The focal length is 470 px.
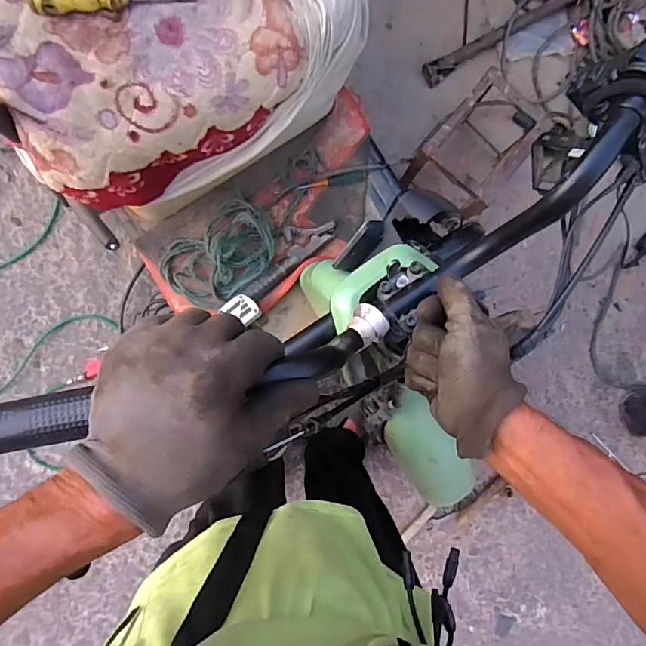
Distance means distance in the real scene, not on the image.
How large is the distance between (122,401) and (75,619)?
139.0 cm

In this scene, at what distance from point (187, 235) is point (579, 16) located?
1353 mm

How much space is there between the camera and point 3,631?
1280 mm

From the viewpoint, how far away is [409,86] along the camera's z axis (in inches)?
54.35

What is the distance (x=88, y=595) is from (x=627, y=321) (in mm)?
1750

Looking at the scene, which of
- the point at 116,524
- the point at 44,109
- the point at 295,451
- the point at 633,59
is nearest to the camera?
the point at 116,524

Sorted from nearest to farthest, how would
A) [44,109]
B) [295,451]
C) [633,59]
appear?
[633,59] → [44,109] → [295,451]

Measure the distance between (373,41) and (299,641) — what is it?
1507 mm

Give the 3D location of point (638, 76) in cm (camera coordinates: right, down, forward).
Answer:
(23.3, -18.2, 33.5)

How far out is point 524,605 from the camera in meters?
1.374

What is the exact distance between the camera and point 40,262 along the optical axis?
1.322m

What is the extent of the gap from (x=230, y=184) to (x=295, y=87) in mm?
351

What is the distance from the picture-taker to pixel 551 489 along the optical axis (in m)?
0.317

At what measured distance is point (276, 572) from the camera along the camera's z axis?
0.423 m

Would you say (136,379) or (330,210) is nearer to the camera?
(136,379)

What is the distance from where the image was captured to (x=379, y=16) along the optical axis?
1.389 metres

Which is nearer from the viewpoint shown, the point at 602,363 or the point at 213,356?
the point at 213,356

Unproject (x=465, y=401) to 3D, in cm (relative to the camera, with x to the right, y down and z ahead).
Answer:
(10.6, 5.8, 34.1)

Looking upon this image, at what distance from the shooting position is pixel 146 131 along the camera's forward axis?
0.662 meters

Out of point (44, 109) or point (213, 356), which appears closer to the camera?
point (213, 356)

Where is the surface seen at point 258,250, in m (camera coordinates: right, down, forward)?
(-0.138, -0.157, 1.029)

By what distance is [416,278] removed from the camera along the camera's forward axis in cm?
46.0

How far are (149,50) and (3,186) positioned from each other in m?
0.909
